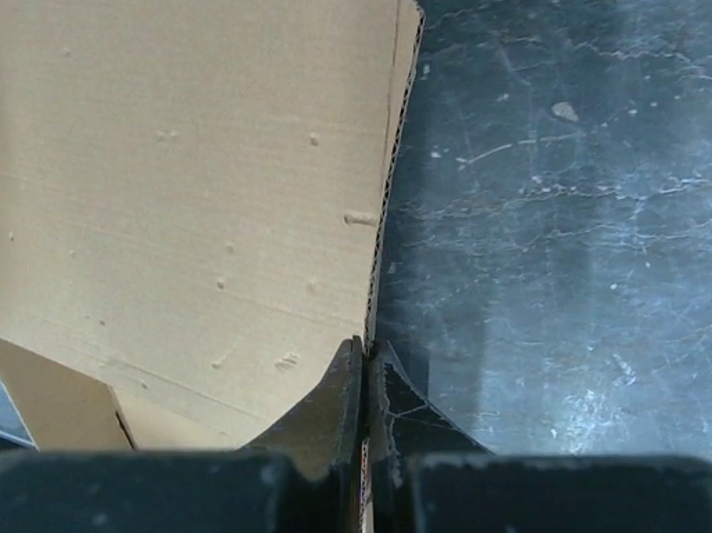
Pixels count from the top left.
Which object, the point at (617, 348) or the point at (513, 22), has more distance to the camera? My answer is the point at (617, 348).
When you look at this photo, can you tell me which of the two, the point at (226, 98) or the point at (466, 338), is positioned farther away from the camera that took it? Looks like the point at (466, 338).
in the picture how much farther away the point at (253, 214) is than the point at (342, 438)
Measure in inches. About 5.2in further away.
